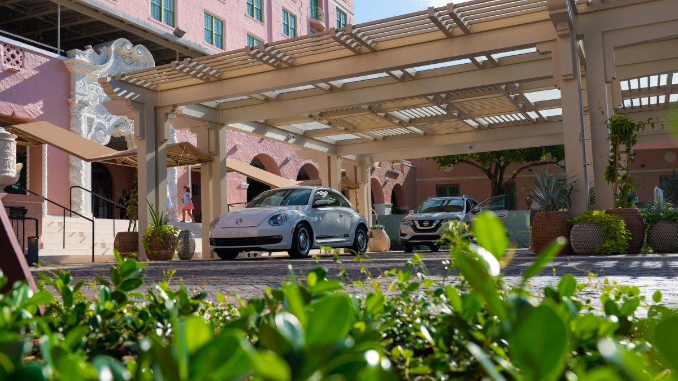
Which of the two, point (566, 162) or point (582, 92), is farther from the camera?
point (582, 92)

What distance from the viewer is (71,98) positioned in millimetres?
19359

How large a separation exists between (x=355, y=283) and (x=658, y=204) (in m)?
9.17

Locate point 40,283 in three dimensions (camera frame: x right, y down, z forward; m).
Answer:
(-1.14, 0.36, 2.35)

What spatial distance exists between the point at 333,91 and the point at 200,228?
10265 mm

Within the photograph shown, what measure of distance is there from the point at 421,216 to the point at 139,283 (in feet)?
48.8

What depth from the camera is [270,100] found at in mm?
14578

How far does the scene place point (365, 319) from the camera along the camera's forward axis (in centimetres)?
152

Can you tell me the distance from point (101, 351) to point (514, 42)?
974 cm

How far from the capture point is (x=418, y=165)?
137ft

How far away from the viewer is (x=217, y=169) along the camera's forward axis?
1512 centimetres

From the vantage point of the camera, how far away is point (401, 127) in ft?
60.1

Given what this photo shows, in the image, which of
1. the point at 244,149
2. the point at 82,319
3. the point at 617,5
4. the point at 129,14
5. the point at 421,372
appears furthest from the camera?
the point at 244,149

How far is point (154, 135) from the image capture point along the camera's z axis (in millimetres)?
13797

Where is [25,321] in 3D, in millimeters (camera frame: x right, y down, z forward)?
(-709, 296, 1390)

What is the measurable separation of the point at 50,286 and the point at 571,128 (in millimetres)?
7923

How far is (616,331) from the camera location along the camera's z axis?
1.50 metres

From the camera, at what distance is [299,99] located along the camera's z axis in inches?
560

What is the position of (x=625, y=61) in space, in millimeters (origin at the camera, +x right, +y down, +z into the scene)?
(5646, -2536, 12117)

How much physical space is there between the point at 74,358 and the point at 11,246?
185cm

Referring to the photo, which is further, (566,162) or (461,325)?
(566,162)

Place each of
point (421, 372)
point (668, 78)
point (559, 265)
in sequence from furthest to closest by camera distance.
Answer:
point (668, 78) → point (559, 265) → point (421, 372)

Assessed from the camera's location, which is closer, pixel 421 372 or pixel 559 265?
pixel 421 372
